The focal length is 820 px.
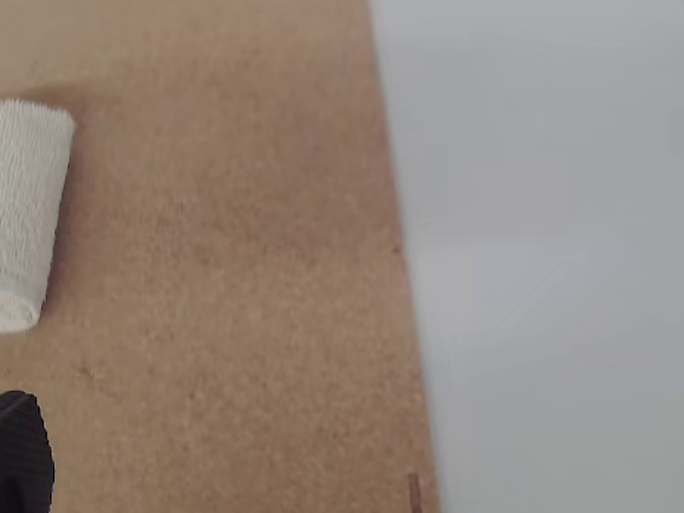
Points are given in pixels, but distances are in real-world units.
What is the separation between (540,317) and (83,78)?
0.816ft

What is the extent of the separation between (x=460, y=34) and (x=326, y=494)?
23.1 centimetres

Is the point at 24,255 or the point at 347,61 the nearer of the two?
the point at 24,255

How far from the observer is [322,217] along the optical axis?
0.332m

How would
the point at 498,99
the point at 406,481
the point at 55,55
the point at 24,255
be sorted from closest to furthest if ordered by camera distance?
the point at 406,481 < the point at 24,255 < the point at 498,99 < the point at 55,55

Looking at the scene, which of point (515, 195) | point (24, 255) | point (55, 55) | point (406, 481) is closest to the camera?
point (406, 481)

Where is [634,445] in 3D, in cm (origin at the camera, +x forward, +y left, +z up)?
(27.5, -10.6, -7.0)

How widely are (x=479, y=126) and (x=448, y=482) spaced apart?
0.161 meters

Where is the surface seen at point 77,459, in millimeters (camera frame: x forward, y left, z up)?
(281, 100, -76)

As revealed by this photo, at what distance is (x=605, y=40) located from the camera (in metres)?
0.380

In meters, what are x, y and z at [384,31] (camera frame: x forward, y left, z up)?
(0.389, -0.020, 0.111)

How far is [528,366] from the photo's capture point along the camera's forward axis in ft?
0.965

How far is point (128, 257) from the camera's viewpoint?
1.071 ft

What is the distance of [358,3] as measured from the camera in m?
0.400

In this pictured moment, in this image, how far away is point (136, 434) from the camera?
0.286 meters

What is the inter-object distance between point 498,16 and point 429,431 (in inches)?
8.62

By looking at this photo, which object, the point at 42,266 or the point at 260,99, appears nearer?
the point at 42,266

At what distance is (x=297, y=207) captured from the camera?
1.099 ft

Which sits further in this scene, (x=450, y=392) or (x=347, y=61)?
(x=347, y=61)

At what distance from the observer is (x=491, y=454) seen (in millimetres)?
277

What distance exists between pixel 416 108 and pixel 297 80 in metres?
0.058

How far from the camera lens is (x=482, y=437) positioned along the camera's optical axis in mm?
281

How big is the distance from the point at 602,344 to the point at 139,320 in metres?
0.180
